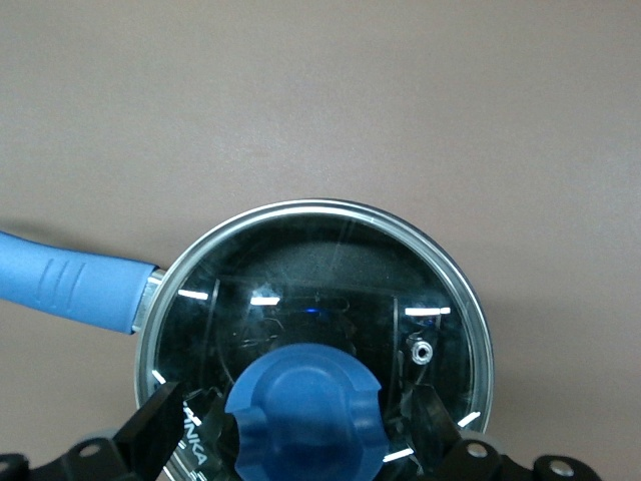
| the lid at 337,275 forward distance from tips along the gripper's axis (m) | 0.028 |
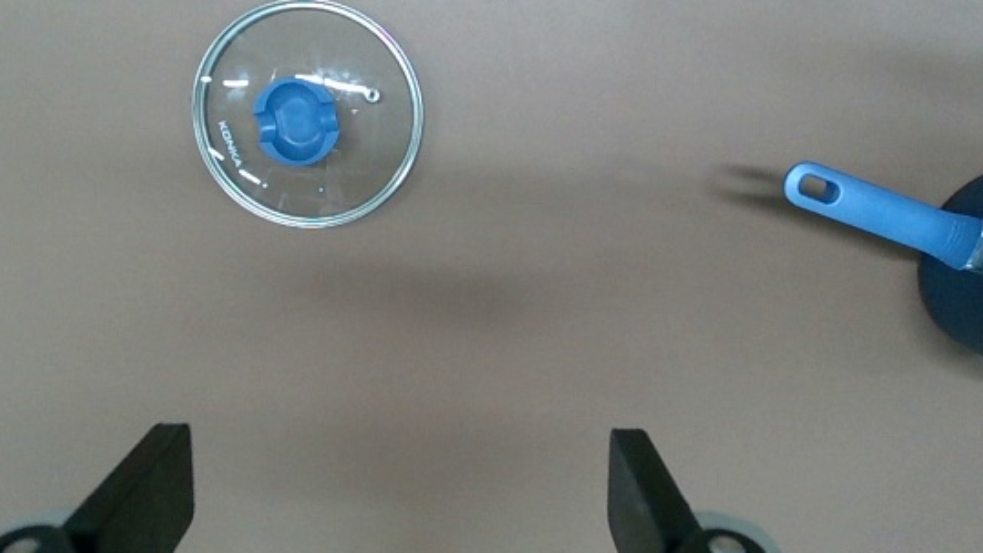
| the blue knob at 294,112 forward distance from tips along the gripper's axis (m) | 0.319 |
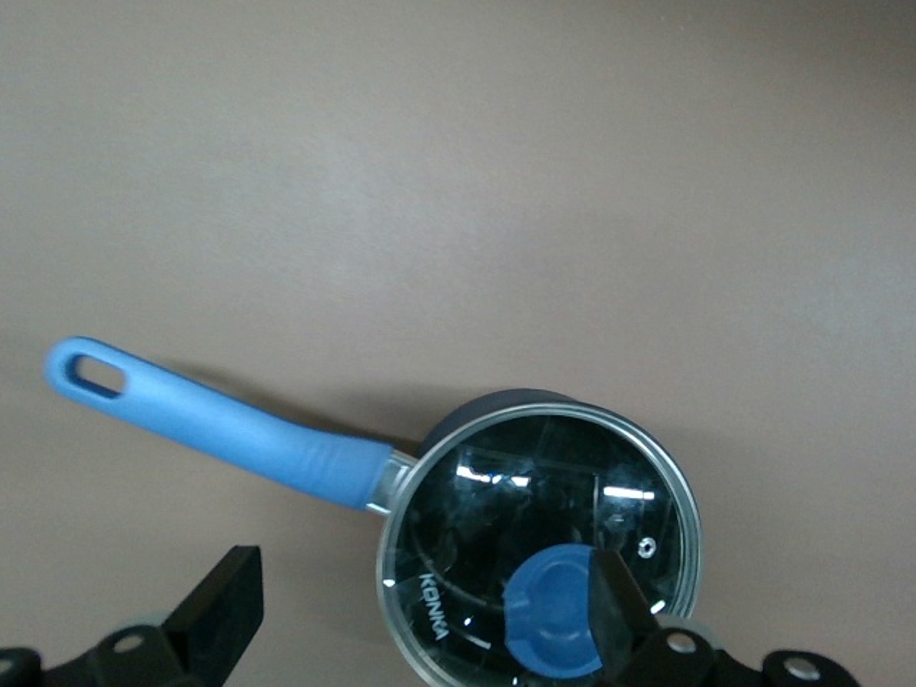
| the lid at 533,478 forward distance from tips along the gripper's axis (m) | 0.136 |
